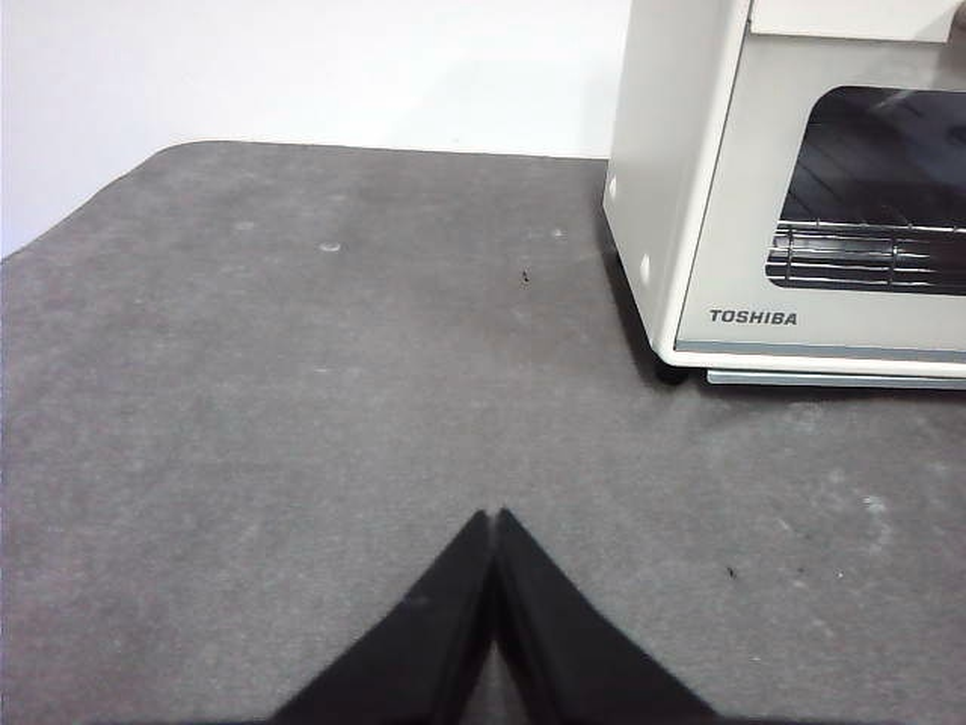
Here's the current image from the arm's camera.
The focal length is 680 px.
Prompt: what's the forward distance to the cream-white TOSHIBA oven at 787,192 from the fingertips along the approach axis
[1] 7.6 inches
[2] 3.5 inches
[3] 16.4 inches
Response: [1]

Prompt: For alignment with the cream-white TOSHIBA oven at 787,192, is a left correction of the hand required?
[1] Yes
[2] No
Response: [2]

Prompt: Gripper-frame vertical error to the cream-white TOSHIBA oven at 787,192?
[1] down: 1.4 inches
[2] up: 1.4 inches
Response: [2]

